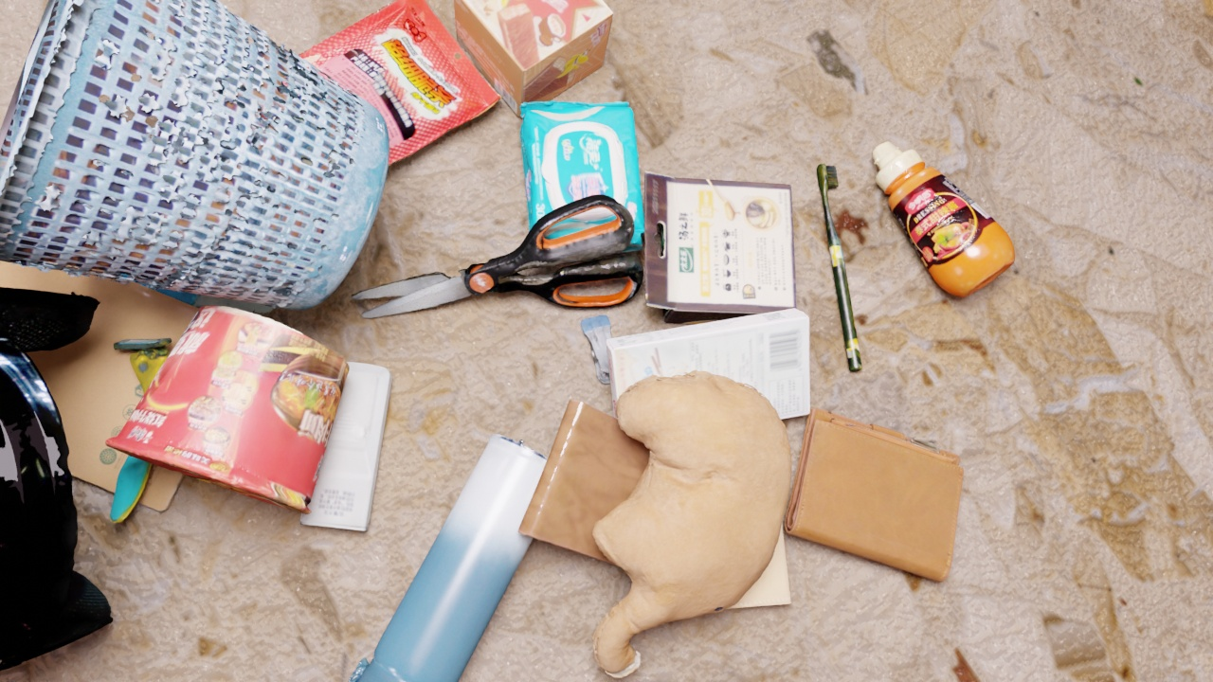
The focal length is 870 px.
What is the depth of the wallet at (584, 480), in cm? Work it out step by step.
Edges: (612, 416), (561, 547)
True size across the line of sight: about 10.3 cm
Size in the image = sqrt((612 - 561)^2 + (547 - 416)^2) = 141 px
Depth = focal length * true size / size in the image = 870 * 10.3 / 141 = 63.6 cm
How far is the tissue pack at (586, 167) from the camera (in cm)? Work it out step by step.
Edges: (629, 104), (630, 249)
True size across the line of sight: about 11.9 cm
Size in the image = sqrt((630 - 629)^2 + (249 - 104)^2) = 145 px
Depth = focal length * true size / size in the image = 870 * 11.9 / 145 = 71.4 cm
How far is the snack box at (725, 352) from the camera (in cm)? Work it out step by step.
Edges: (610, 375), (810, 362)
True size across the line of sight: about 15.5 cm
Size in the image = sqrt((810 - 610)^2 + (375 - 362)^2) = 200 px
Depth = focal length * true size / size in the image = 870 * 15.5 / 200 = 67.4 cm
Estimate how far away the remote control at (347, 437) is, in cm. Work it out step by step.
Edges: (369, 363), (333, 529)
True size across the line of sight: about 12.7 cm
Size in the image = sqrt((369 - 333)^2 + (529 - 363)^2) = 170 px
Depth = focal length * true size / size in the image = 870 * 12.7 / 170 = 65.0 cm
